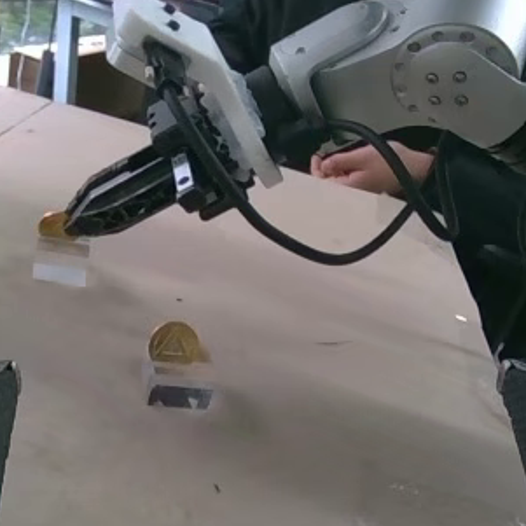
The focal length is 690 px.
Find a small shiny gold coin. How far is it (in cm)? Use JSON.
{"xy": [175, 343], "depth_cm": 31.0}
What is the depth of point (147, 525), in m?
0.248
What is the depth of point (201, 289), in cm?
40.6
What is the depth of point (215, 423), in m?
0.307
